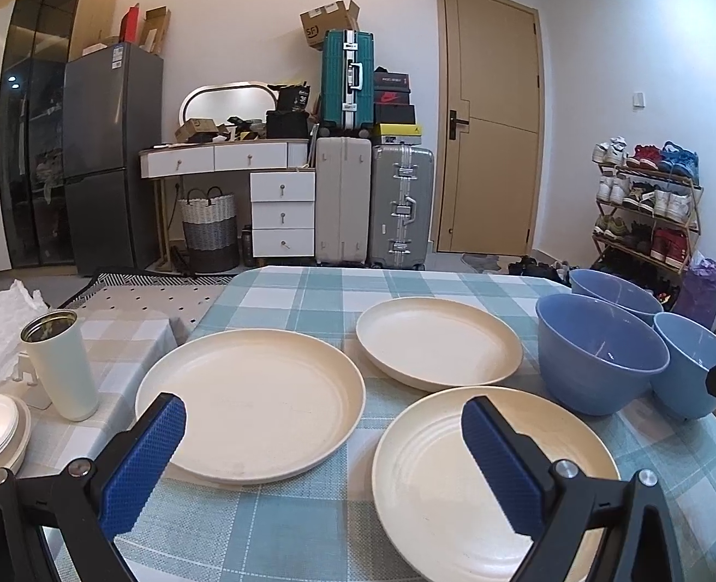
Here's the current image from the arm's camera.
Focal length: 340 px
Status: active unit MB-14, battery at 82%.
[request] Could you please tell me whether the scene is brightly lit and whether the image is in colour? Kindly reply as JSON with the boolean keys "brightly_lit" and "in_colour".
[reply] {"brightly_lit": true, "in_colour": true}
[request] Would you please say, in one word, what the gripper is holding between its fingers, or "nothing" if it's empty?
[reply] Nothing
[request] The spot at pixel 509,183: less than 95 centimeters from camera? (Y/N)
[reply] N.
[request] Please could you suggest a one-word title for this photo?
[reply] Tableware
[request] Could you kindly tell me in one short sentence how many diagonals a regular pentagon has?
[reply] A regular pentagon has five diagonals.
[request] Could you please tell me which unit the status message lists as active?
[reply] The active unit is MB-14.
[request] If I'm looking through this camera, how far away is the larger smooth cream plate at 250,399? In cm, please.
[reply] 27.5 centimeters.
[request] How far is the larger smooth cream plate at 250,399 away from the blue-and-white checked tablecloth at 278,546? In cm, please.
[reply] 14.5 centimeters.
